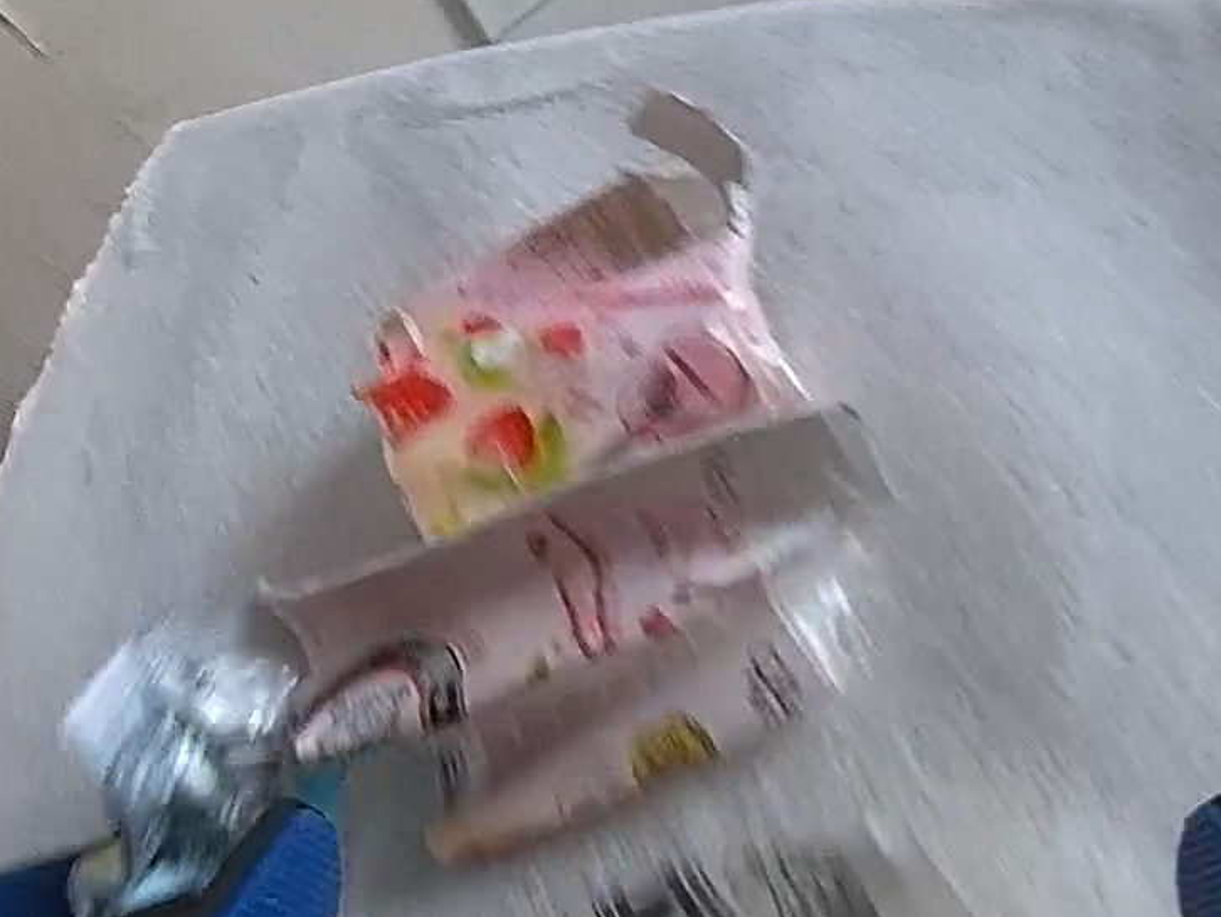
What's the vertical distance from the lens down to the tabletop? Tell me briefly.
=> The camera is 17.2 cm above the tabletop.
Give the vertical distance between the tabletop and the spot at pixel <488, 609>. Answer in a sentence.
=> Relative to the tabletop, the height of the spot at pixel <488, 609> is 3.6 cm.
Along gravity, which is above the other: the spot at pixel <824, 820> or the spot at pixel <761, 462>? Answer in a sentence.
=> Of the spot at pixel <824, 820> and the spot at pixel <761, 462>, the spot at pixel <761, 462> is higher.
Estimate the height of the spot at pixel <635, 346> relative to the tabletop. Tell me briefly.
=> The spot at pixel <635, 346> is 3.2 cm above the tabletop.
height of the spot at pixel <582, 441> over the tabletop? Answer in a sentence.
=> Relative to the tabletop, the height of the spot at pixel <582, 441> is 3.0 cm.
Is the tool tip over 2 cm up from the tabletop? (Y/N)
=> Y
